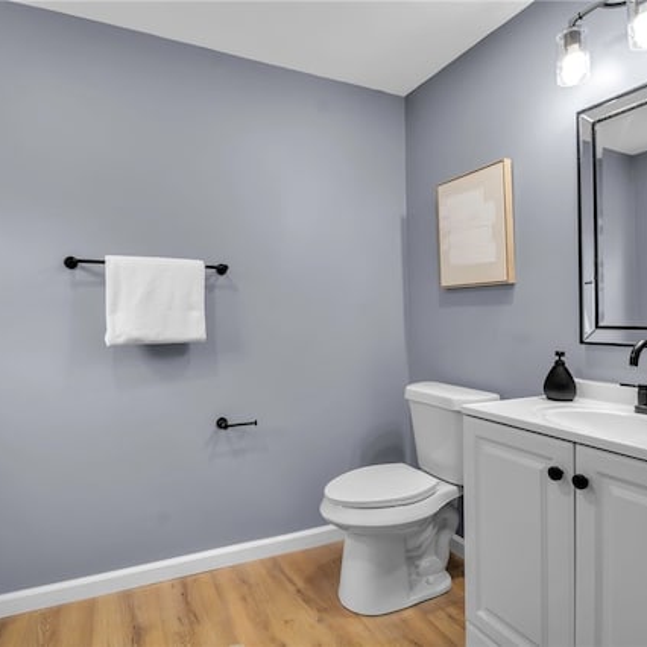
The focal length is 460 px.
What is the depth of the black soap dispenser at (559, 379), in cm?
158.8
